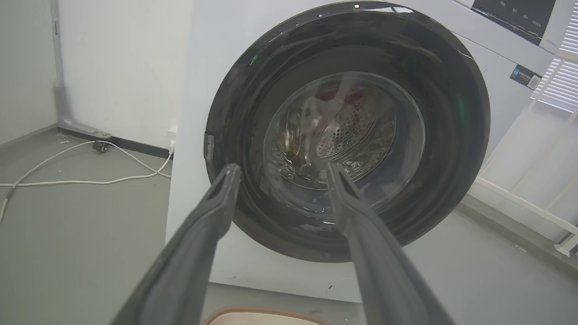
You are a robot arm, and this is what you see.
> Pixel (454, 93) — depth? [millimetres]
347mm.
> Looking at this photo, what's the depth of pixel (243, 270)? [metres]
0.572m.
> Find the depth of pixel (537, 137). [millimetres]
1070mm.
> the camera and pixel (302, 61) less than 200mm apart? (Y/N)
N.
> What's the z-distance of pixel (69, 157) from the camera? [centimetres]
91.5cm.
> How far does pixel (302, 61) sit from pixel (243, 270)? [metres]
0.520m.
